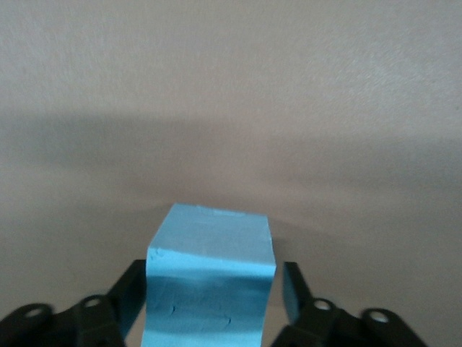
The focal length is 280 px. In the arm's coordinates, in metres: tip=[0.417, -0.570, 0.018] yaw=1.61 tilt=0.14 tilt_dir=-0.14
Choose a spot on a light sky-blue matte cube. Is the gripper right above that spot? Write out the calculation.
Light sky-blue matte cube: at (209, 285)
Where the gripper would land: (215, 282)
Offset right in the image: about 0.001 m
Offset up in the image: about 0.020 m
Image right, in the arm's axes = (cos(yaw), sin(yaw)) = (cos(1.61), sin(1.61)) = (-0.039, 0.999)
Image up, in the arm's axes = (-sin(yaw), cos(yaw)) = (-0.999, -0.039)
Move = offset right * image right + offset up * image up = 0.001 * (-0.039, 0.999) + 0.020 * (-0.999, -0.039) = (-0.020, 0.000) m
Target = tip + move = (0.417, -0.570) + (-0.020, 0.000) = (0.397, -0.570) m
Length of the move = sqrt((-0.020)^2 + 0.000^2) = 0.02000 m
Lined up (within 0.02 m)? 0.02000 >= 0.02, so no
